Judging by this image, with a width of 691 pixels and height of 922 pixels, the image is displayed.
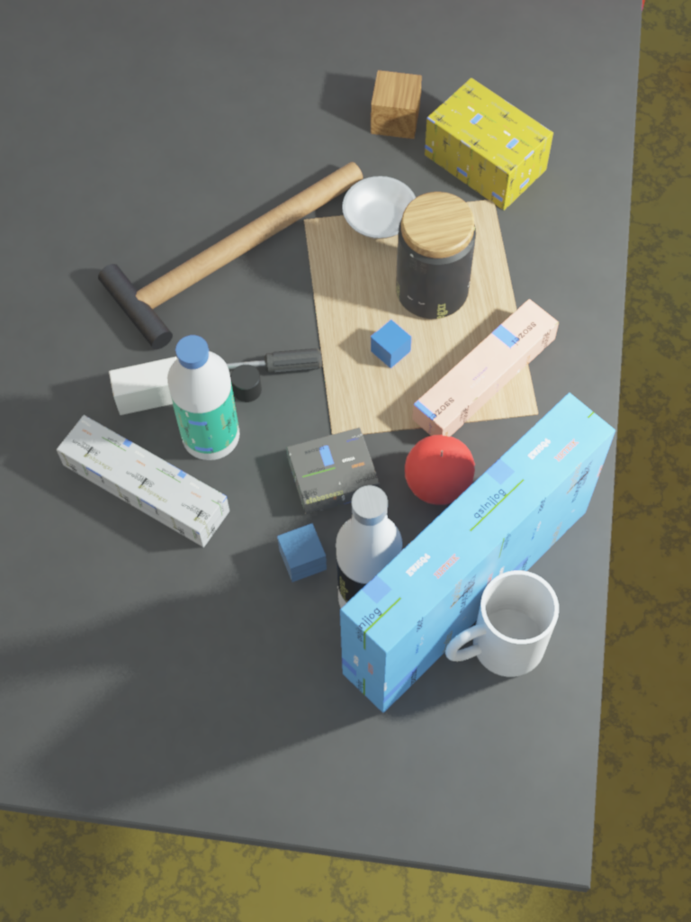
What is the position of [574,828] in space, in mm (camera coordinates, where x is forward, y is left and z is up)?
(1265, -212, -340)

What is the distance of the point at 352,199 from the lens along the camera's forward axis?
5.104 feet

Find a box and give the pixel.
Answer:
(331, 469)

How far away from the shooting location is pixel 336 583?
4.504ft

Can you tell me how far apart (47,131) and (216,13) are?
0.27 meters

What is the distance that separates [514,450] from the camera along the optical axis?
1.23m

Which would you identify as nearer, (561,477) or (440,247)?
(561,477)

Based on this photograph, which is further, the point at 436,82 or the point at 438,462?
the point at 436,82

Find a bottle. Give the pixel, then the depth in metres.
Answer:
(364, 543), 1.201 metres

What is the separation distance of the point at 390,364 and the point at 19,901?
1150 millimetres

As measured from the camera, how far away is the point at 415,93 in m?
1.58

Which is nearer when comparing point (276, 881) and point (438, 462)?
point (438, 462)

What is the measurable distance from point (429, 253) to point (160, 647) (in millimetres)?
480

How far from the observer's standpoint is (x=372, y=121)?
5.247 ft

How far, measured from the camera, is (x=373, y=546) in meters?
1.20

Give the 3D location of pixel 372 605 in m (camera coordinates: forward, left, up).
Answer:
(1.166, -0.023, -0.123)

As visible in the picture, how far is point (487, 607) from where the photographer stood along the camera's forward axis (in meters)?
1.32

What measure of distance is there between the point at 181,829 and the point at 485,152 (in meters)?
0.79

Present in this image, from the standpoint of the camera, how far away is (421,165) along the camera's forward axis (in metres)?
1.60
